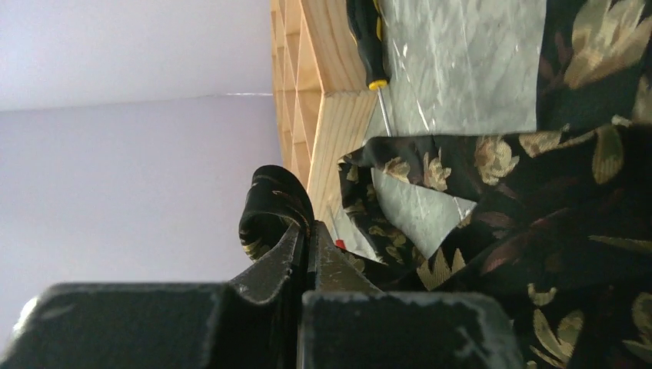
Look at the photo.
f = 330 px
The z-distance from the camera to pixel [501, 169] is 0.138 m.
Of the two, pixel [353, 127] and pixel [617, 301], the farther is pixel [353, 127].
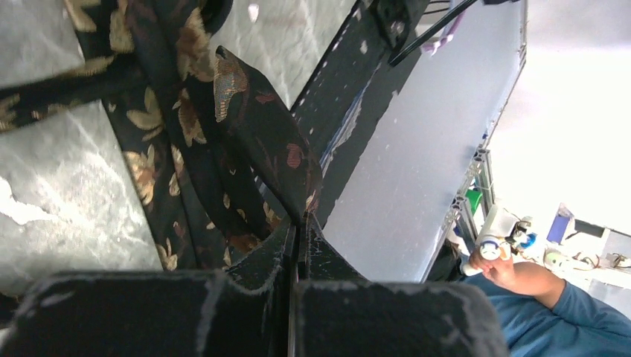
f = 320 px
The z-distance from the camera to pixel [610, 230] is 2.091 m.
Of the two, pixel [146, 253] and pixel [408, 201], the farther is pixel [408, 201].
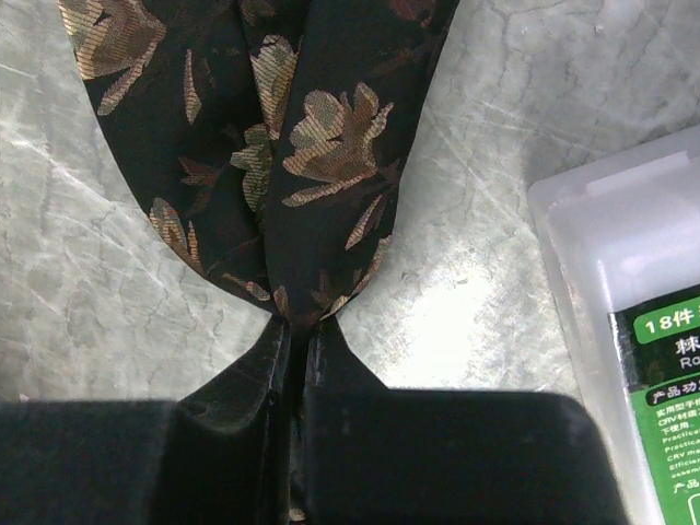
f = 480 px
The z-distance from the camera to pixel [57, 229] is 0.145 m.
Of the two, pixel [24, 346] and pixel [256, 51], the farther is pixel [24, 346].
